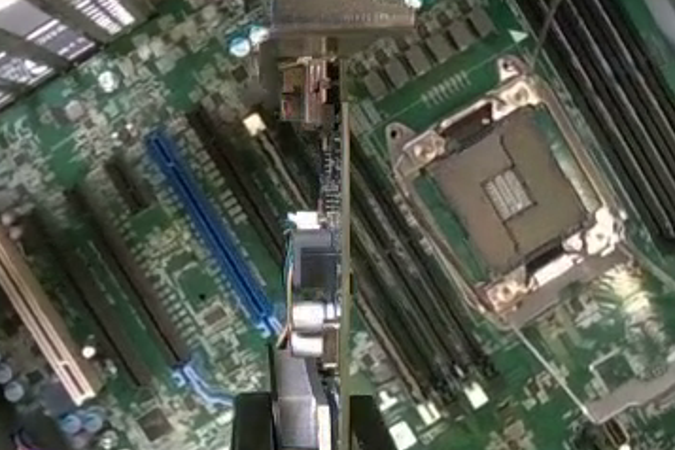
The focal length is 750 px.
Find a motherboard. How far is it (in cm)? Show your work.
Pixel: (581, 303)
Edges: (55, 418), (670, 55)
Apparent size = sqrt((670 - 55)**2 + (418 - 55)**2) = 714 px
True size ~ 30.4 cm
Distance = focal length * true size / apparent size = 750 * 30.4 / 714 = 31.9 cm
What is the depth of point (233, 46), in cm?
30.8
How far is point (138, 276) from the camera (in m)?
0.32
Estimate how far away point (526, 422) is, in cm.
32.2
